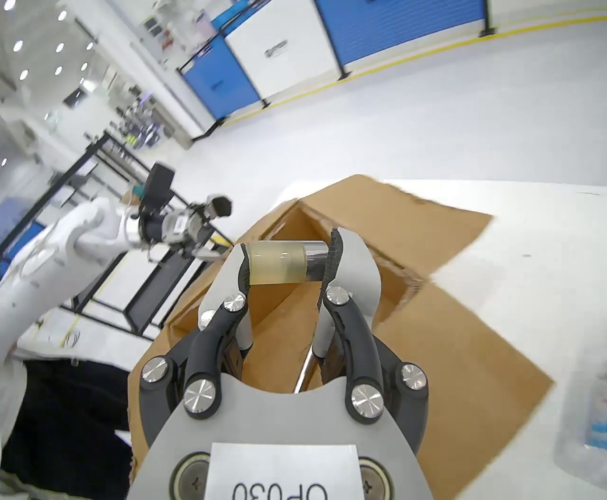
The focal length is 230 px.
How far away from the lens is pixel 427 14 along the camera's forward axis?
1828mm

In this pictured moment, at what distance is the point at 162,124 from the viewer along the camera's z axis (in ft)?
13.470

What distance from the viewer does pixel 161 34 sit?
10.770 ft

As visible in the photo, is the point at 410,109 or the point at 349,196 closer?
the point at 349,196

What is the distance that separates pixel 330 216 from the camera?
33.0cm

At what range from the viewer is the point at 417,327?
20.0 centimetres

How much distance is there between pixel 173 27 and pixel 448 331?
5018 millimetres

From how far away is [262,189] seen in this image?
208.8 centimetres

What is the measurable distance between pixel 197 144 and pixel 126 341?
3.677 metres

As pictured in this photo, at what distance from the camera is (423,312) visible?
205 millimetres

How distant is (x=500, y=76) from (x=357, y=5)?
5.174 ft

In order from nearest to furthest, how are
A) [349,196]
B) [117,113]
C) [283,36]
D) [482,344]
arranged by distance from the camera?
1. [482,344]
2. [349,196]
3. [283,36]
4. [117,113]

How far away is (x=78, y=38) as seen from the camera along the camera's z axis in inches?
142.05

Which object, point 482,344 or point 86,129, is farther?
point 86,129

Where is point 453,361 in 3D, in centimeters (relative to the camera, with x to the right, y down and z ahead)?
(13.6, 9.4, 17.7)

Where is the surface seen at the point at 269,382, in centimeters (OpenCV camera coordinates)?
(-3.2, 23.5, 39.1)

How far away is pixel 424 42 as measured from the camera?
203.6 centimetres

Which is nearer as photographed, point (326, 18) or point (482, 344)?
point (482, 344)

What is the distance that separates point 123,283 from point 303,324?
2.839 metres

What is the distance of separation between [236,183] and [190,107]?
104.58 inches

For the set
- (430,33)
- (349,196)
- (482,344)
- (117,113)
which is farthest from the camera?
(117,113)

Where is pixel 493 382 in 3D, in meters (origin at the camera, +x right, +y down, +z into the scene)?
(0.160, 0.105, 0.160)

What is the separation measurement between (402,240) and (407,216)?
50mm
